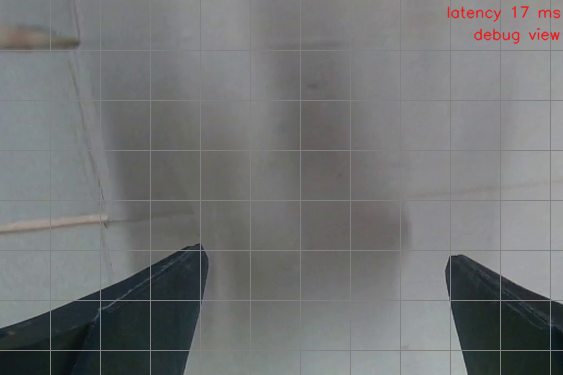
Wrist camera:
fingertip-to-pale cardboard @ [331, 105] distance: 5.7cm
